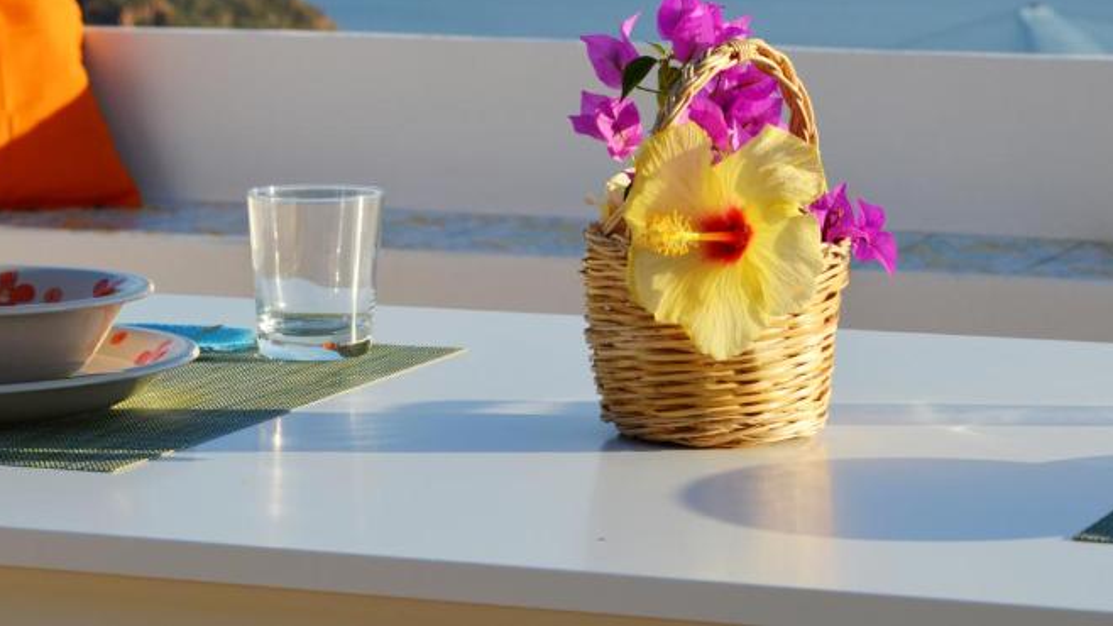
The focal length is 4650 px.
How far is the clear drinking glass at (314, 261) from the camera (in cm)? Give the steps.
Endpoints: (314, 184), (314, 360)
True span ≈ 9.2 cm
Span in pixels = 360 − 184 = 176 px
Depth = focal length × true span ÷ span in pixels = 4650 × 9.2 ÷ 176 = 243.1 cm
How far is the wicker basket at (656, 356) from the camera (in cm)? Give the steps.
Endpoints: (732, 48), (729, 449)
True span ≈ 19.3 cm
Span in pixels = √((732 − 729)² + (449 − 48)²) = 401 px
Depth = focal length × true span ÷ span in pixels = 4650 × 19.3 ÷ 401 = 223.8 cm
